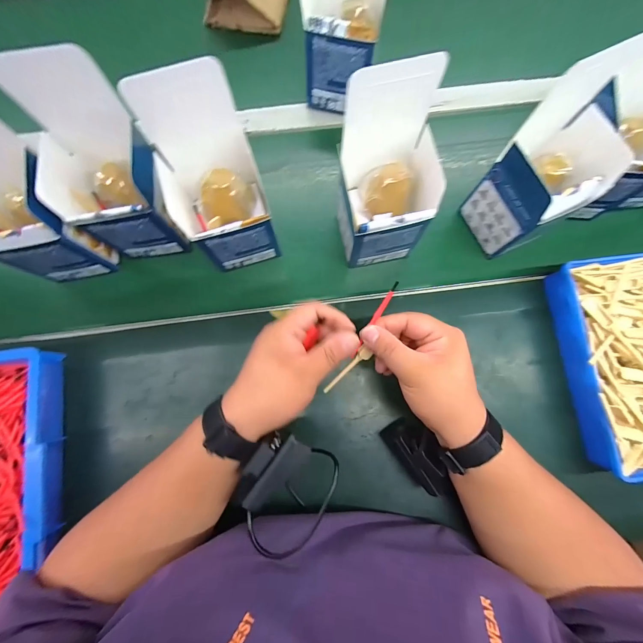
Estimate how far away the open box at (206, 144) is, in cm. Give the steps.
Edge pixels: (165, 66), (234, 269)
Real size ~ 22.1 cm
Apparent size = sqrt((234 - 165)**2 + (269 - 66)**2) = 214 px
Focal length ~ 300 px
Depth = focal length * real size / apparent size = 300 * 22.1 / 214 = 31.0 cm
